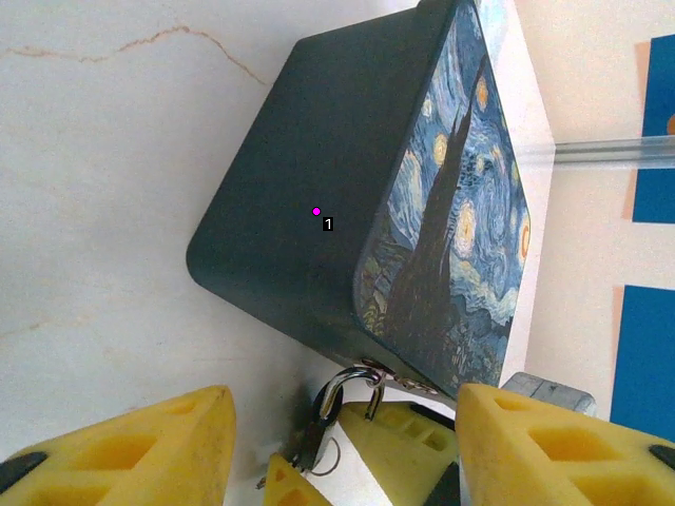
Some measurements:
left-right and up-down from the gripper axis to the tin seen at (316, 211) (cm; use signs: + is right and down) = (-0.9, -2.8)
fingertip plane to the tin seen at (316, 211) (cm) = 4.7
